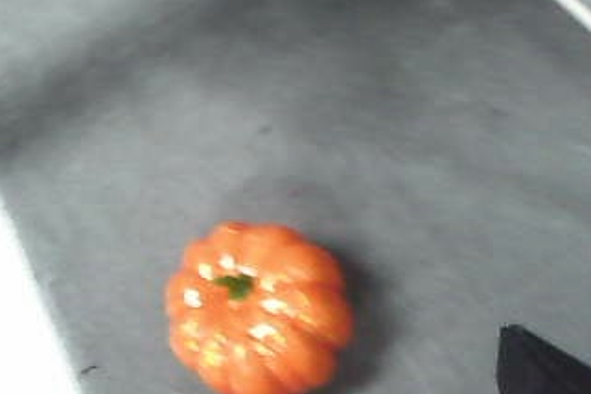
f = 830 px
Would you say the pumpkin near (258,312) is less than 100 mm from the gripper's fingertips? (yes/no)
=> no
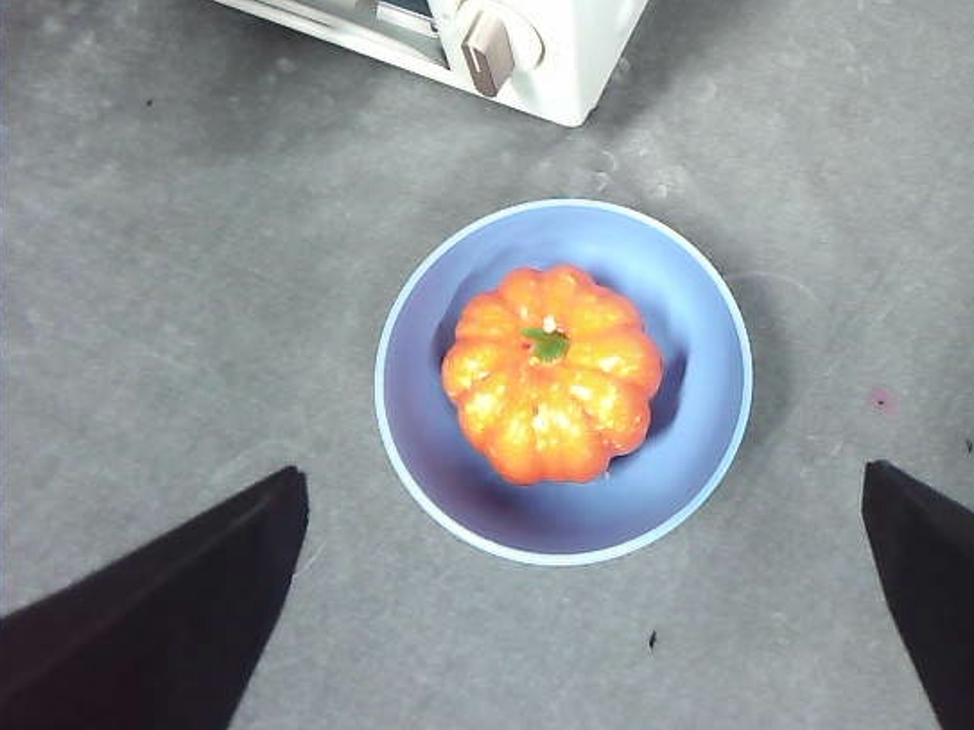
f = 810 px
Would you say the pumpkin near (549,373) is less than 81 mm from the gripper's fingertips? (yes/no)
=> no
